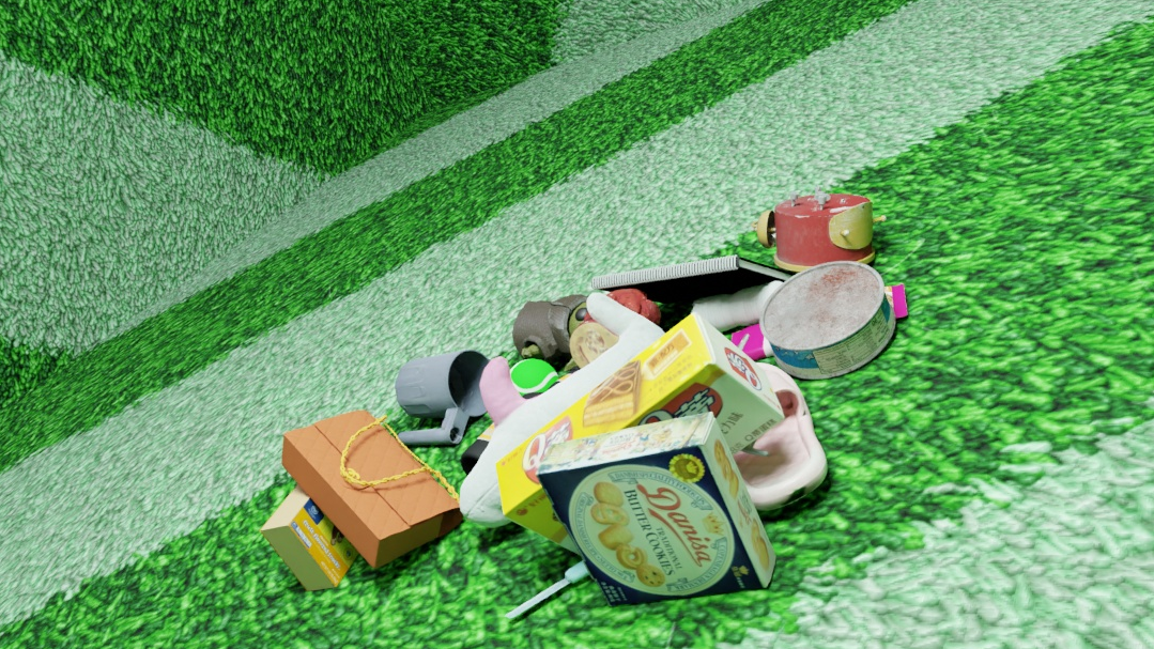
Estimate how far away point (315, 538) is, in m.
1.037
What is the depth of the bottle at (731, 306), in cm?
112.1
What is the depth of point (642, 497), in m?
0.747
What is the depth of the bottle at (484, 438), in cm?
108.5
